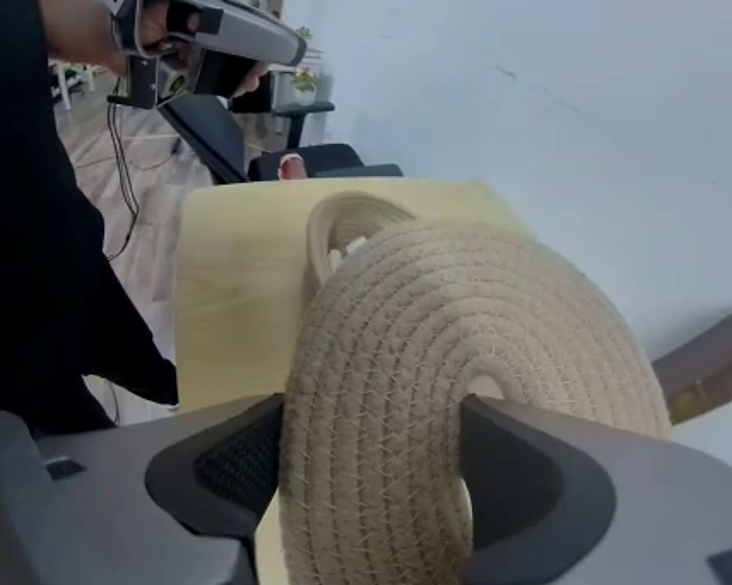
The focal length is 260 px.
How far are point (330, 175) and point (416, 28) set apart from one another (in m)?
0.58

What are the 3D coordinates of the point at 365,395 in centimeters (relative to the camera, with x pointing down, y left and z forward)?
(3.8, 0.1, 9.3)

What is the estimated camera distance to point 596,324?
0.09m

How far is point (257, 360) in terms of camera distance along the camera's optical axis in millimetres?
231

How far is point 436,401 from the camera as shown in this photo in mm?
92

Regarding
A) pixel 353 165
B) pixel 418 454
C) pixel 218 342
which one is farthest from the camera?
pixel 353 165

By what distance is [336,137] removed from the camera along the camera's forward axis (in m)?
1.31

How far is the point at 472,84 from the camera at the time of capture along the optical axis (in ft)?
1.57

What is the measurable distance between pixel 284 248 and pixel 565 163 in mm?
498

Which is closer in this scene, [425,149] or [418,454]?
[418,454]

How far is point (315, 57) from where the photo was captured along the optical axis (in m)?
0.99

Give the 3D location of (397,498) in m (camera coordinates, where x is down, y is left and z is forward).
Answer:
(0.070, -0.010, 0.075)

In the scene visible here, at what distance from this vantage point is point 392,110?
79.6cm

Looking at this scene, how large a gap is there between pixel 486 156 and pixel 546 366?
1.924 feet

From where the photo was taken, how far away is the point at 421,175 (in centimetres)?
74.7

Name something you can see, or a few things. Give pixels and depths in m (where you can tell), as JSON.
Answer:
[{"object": "lid", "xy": [438, 411], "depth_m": 0.090}, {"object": "box", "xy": [342, 226]}]

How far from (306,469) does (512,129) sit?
2.067ft

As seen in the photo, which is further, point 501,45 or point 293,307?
point 501,45
